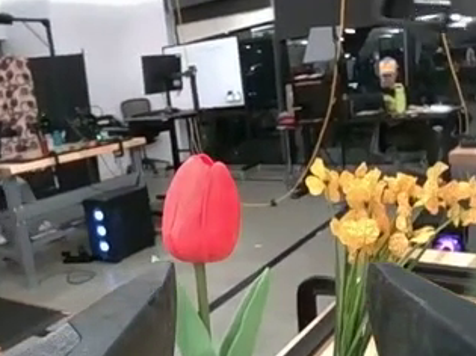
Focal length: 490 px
Input: I want to know how far the red bloom located at <203, 208> is from the camera. (in inches)
Output: 8.1 inches
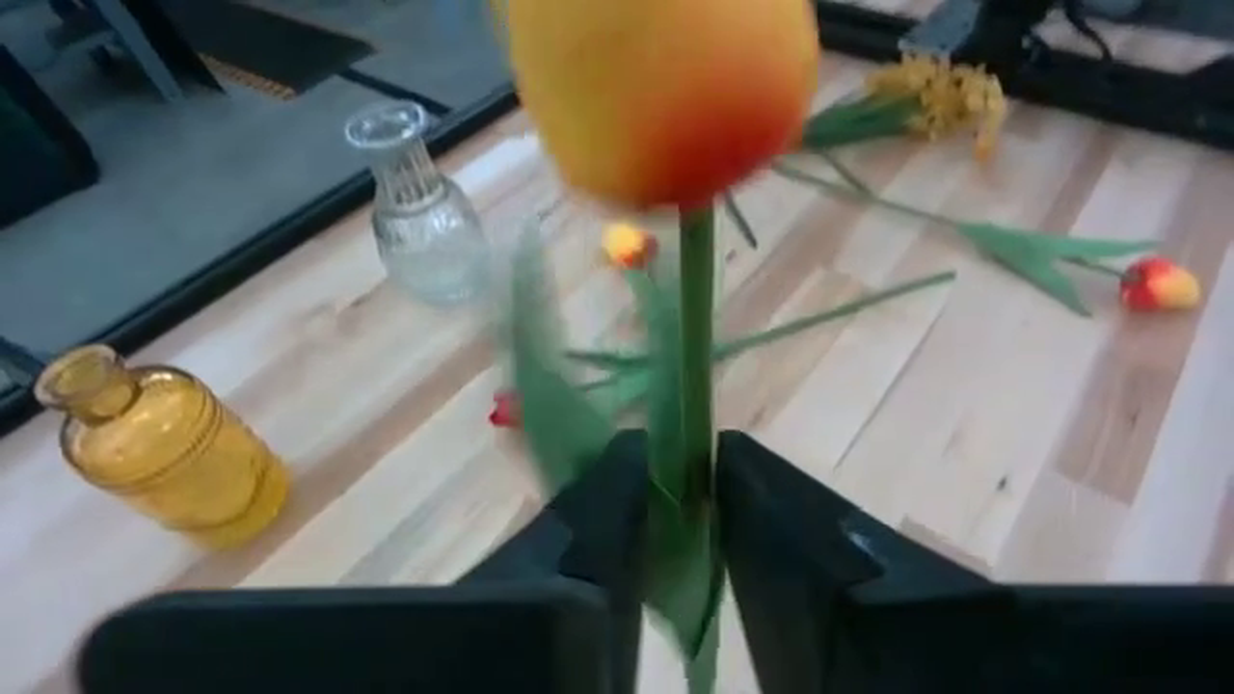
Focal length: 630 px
Input: I want to know how far the long green stem located at <697, 218> is from the camera. (in inches)
Output: 3.3 inches
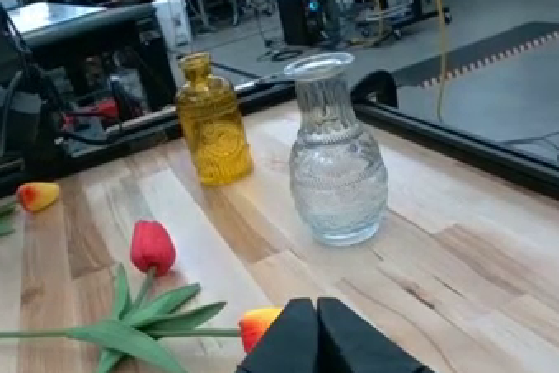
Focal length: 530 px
Input: I want to know how far the yellow bottle located at <208, 104> is from the camera. (in inches)
Output: 20.7 inches
